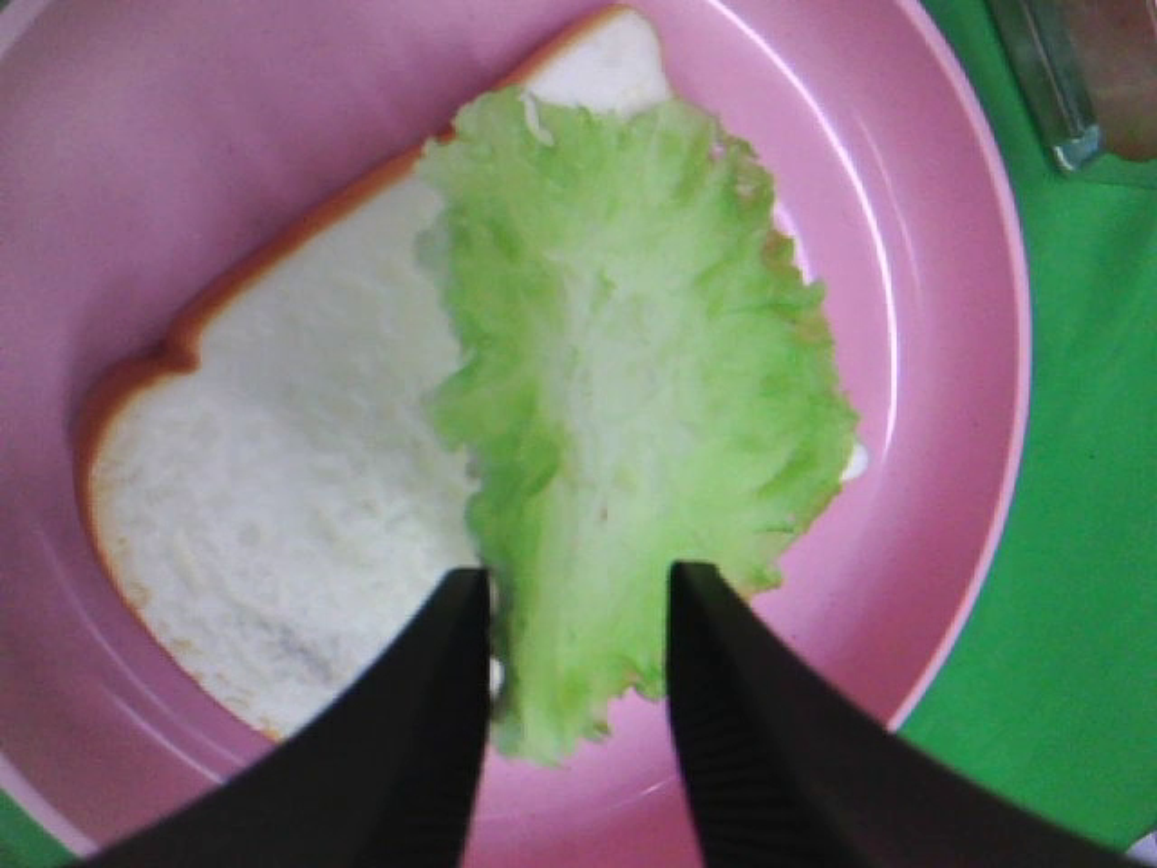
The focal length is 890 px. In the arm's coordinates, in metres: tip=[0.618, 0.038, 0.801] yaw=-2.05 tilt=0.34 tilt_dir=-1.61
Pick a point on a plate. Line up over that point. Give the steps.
Plate: pixel (170, 131)
Where the gripper would land: (559, 608)
Gap right in the picture ≈ -0.051 m
Gap up in the picture ≈ 0.066 m
Picture right, in the arm's axes = (cos(yaw), sin(yaw)) = (cos(-2.05), sin(-2.05)) = (-0.461, -0.887)
Picture up, in the arm's axes = (-sin(yaw), cos(yaw)) = (0.887, -0.461)
Move = gap right * picture right + gap up * picture up = -0.051 * (-0.461, -0.887) + 0.066 * (0.887, -0.461) = (0.082, 0.015) m
New position = tip + move = (0.618, 0.038) + (0.082, 0.015) = (0.700, 0.053) m
Length of the move = sqrt(0.082^2 + 0.015^2) = 0.083 m
Lined up before the move (within 0.02 m)? 0.083 >= 0.02, so no
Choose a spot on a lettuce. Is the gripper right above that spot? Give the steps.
Lettuce: pixel (648, 411)
Where the gripper would land: (559, 608)
Gap right in the picture ≈ 0.022 m
Gap up in the picture ≈ 0.022 m
Picture right, in the arm's axes = (cos(yaw), sin(yaw)) = (cos(-2.05), sin(-2.05)) = (-0.461, -0.887)
Picture up, in the arm's axes = (-sin(yaw), cos(yaw)) = (0.887, -0.461)
Move = gap right * picture right + gap up * picture up = 0.022 * (-0.461, -0.887) + 0.022 * (0.887, -0.461) = (0.009, -0.030) m
New position = tip + move = (0.618, 0.038) + (0.009, -0.030) = (0.627, 0.008) m
Length of the move = sqrt(0.009^2 + (-0.030)^2) = 0.031 m
Lined up (within 0.02 m)? 0.031 >= 0.02, so no
